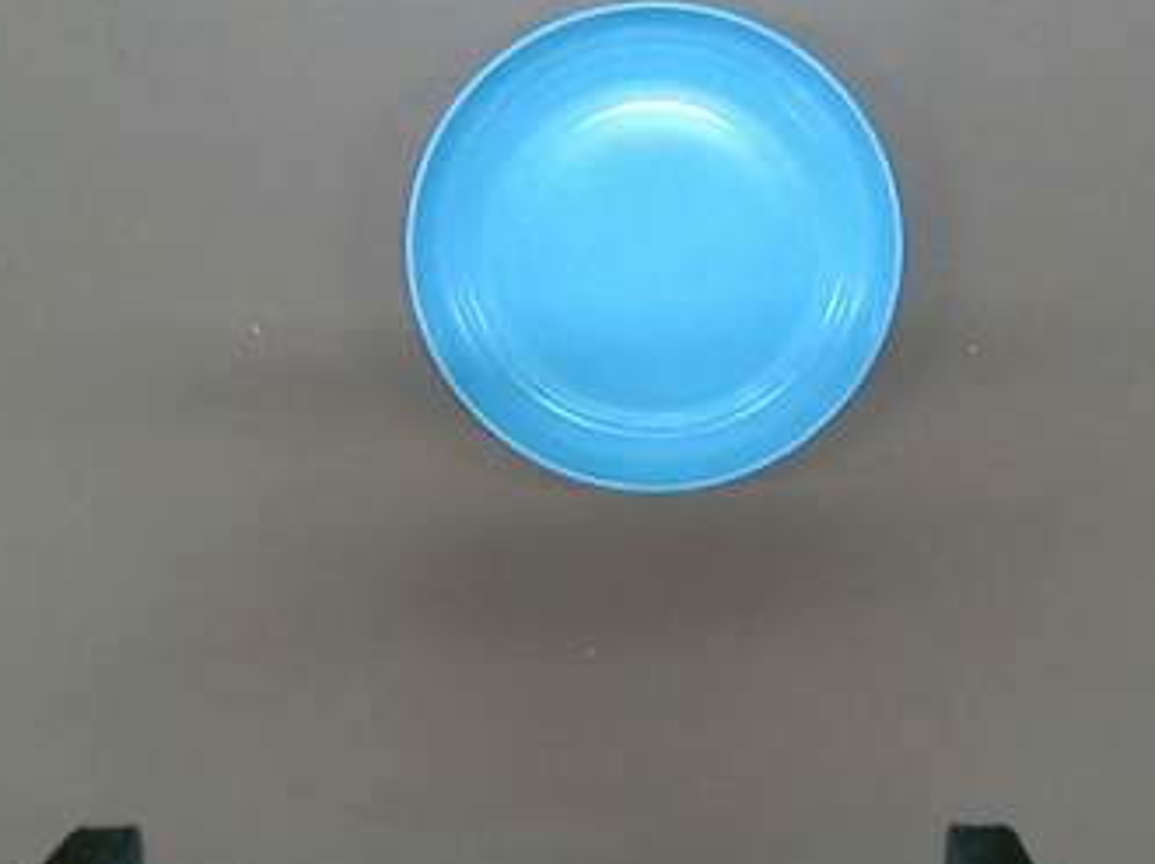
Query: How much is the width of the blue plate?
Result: 197 mm
